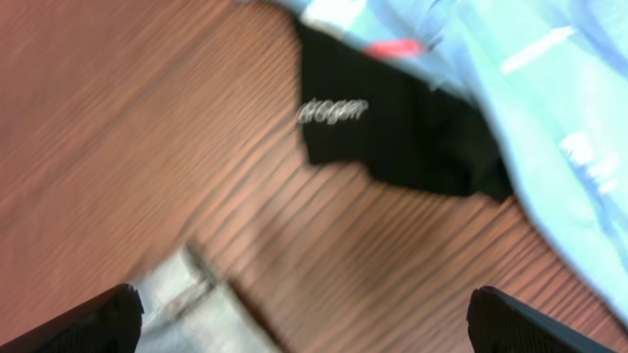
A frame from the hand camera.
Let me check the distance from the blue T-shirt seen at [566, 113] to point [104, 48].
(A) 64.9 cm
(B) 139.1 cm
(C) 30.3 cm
C
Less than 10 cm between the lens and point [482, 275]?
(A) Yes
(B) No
B
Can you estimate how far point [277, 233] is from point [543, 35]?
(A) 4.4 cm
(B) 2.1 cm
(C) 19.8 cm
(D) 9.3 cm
C
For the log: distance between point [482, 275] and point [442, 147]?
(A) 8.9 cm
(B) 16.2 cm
A
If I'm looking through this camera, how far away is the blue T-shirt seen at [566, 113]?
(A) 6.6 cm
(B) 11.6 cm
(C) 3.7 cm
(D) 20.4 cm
D
